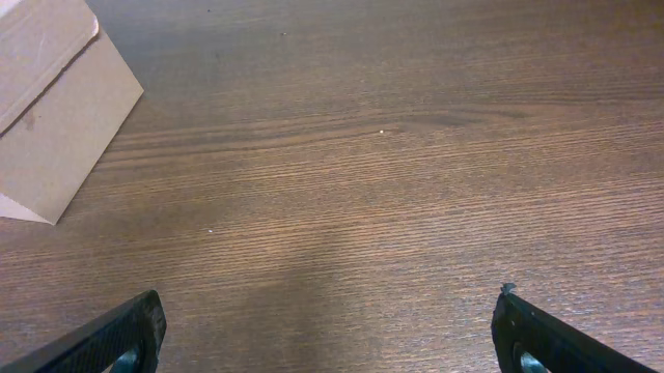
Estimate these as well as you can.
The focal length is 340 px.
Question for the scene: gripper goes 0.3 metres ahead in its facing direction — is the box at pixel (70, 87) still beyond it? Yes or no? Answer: no
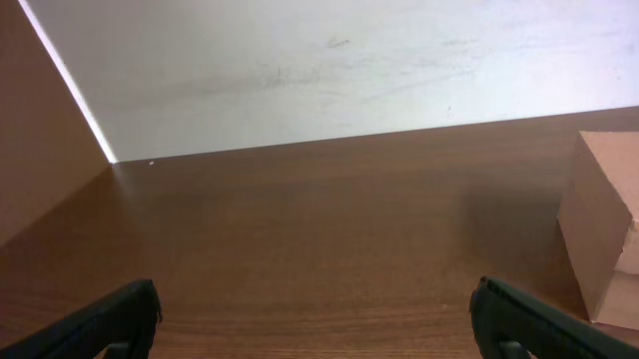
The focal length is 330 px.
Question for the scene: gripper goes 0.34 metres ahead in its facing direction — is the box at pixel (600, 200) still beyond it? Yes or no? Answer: no
